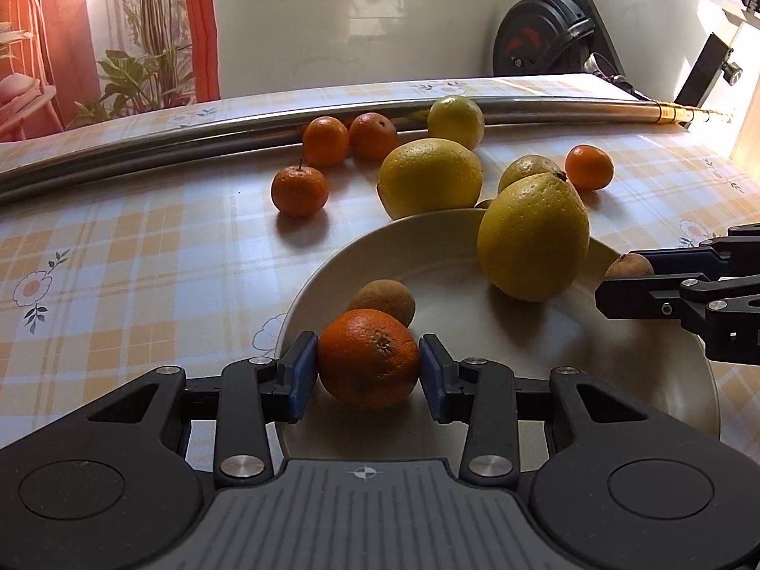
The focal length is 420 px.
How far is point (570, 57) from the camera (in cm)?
104.7
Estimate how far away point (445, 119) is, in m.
0.313
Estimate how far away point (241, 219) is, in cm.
26.2
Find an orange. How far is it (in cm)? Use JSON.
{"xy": [369, 359], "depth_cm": 13.3}
